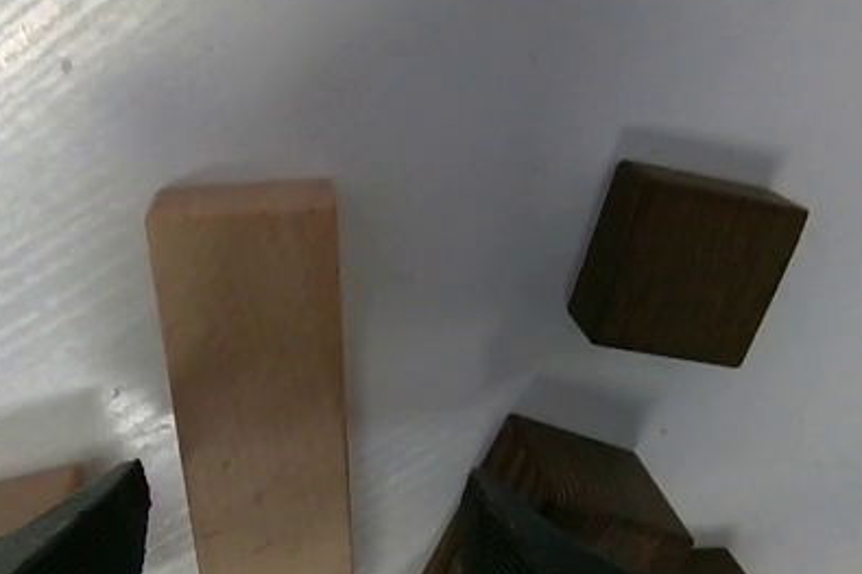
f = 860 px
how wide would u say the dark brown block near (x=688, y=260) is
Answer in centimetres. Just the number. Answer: 3.2
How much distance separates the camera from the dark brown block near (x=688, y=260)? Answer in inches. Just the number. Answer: 5.6
